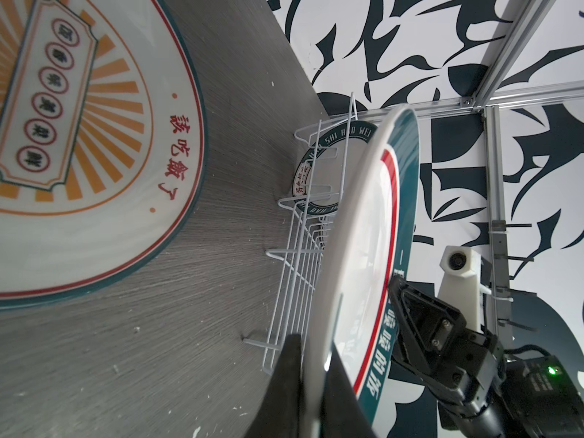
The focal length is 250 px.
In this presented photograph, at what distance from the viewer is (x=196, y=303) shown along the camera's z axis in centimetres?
24.7

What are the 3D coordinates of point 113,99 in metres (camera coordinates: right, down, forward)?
(-0.117, -0.074, 0.166)

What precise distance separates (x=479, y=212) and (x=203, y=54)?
0.735 metres

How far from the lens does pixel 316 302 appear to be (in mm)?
75

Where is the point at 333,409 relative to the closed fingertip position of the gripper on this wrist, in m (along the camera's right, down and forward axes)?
(0.005, -0.004, -0.035)

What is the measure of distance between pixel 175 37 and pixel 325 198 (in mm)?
271

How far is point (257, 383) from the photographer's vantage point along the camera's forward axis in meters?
0.356

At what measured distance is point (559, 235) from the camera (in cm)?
57.1

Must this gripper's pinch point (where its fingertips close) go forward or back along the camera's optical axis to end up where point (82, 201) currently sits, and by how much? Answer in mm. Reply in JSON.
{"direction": "forward", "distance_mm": 56}

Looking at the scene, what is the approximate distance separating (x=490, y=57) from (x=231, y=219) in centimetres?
64.3

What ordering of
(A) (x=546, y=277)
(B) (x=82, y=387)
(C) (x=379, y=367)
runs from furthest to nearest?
(A) (x=546, y=277) > (C) (x=379, y=367) > (B) (x=82, y=387)

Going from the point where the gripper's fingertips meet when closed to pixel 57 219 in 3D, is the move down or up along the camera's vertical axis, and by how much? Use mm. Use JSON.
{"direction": "up", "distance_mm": 47}

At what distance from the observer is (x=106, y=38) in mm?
163

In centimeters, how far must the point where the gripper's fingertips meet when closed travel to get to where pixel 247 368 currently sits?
27.8

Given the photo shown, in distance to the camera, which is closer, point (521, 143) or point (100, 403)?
point (100, 403)

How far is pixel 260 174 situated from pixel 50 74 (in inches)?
9.18

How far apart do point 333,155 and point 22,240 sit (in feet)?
1.293

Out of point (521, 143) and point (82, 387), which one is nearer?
point (82, 387)

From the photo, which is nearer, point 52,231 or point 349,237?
point 349,237

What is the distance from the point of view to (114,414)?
18.2cm

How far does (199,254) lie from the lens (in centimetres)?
25.1

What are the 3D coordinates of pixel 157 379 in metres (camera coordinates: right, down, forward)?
(-0.108, 0.122, 0.211)

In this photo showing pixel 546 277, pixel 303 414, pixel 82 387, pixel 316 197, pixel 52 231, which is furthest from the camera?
pixel 546 277

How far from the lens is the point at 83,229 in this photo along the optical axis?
0.148m

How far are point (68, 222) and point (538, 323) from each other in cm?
88.7

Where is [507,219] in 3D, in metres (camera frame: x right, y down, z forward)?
(0.572, 0.002, 0.615)

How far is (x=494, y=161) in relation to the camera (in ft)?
2.018
